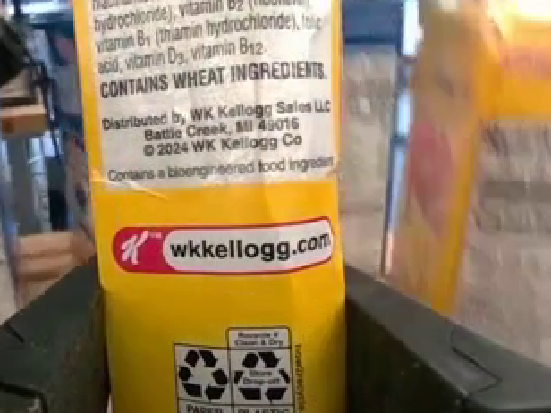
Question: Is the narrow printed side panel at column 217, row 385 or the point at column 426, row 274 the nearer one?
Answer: The narrow printed side panel at column 217, row 385

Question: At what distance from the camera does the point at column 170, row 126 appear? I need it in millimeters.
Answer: 75mm

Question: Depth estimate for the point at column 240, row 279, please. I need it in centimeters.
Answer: 8cm

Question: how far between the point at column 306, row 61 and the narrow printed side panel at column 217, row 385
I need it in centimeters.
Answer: 4cm

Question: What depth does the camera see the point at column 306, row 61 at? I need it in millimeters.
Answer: 76mm

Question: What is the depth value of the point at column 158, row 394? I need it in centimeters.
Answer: 8cm

